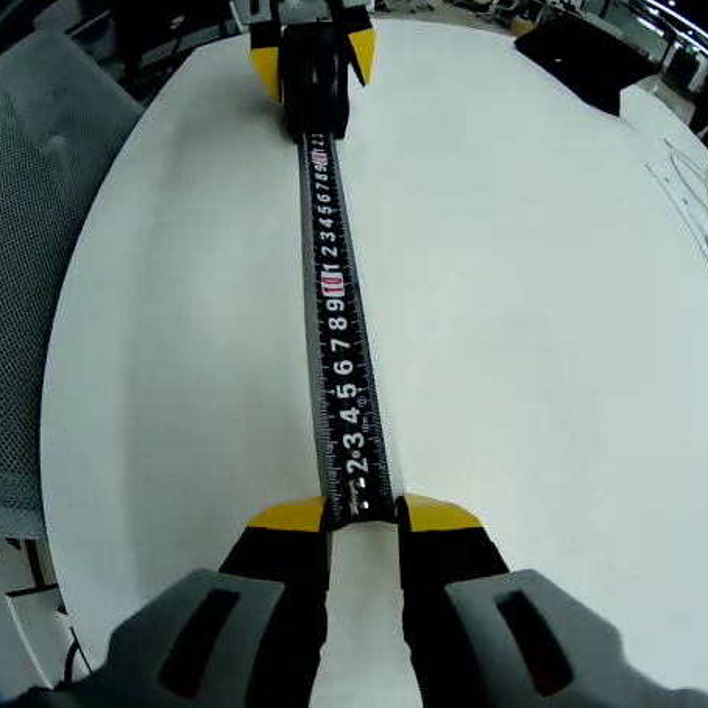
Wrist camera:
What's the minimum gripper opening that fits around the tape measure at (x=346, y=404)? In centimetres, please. Approx. 2.4 centimeters.
